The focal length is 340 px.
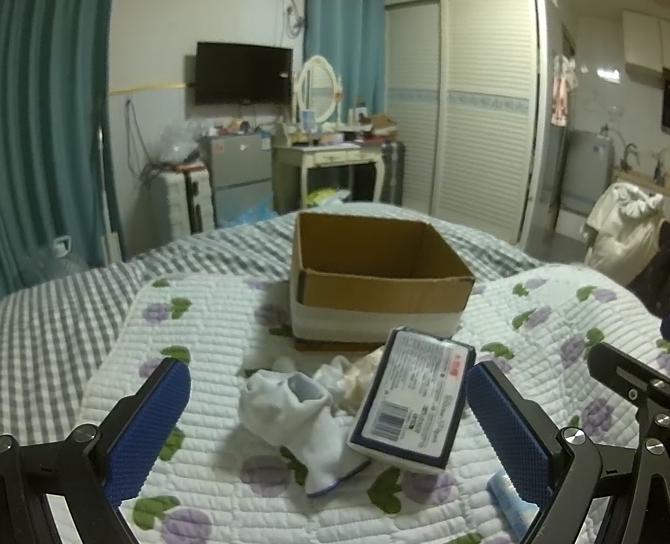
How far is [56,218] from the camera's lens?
1.501 metres

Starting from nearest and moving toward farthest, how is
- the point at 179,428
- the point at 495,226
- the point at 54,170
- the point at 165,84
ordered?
the point at 179,428, the point at 54,170, the point at 165,84, the point at 495,226

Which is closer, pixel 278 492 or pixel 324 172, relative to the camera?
pixel 278 492

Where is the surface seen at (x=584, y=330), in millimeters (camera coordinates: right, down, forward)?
(331, 78, 355)

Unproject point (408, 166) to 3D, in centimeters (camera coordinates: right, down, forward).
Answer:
(63.2, -90.1, 277.3)

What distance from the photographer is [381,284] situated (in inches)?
14.23

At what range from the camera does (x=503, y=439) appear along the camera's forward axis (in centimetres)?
8.2

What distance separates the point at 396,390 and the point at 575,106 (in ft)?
12.425

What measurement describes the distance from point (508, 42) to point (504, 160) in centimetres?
88.5

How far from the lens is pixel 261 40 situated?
6.284ft

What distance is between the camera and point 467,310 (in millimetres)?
510

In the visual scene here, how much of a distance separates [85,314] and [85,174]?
1.752 m

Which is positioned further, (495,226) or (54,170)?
(495,226)

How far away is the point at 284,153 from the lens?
2.158 meters

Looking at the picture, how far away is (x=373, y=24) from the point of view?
2.325m

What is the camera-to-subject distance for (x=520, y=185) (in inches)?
81.83

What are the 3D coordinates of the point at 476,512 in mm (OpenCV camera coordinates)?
(119, 201, 212)

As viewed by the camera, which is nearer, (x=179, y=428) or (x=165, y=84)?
(x=179, y=428)

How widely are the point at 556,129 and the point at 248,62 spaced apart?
91.92 inches

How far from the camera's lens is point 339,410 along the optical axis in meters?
0.329

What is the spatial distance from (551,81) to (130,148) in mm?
2815

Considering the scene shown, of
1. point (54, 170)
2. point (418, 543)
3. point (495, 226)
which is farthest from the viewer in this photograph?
point (495, 226)

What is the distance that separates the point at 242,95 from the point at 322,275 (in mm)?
2061
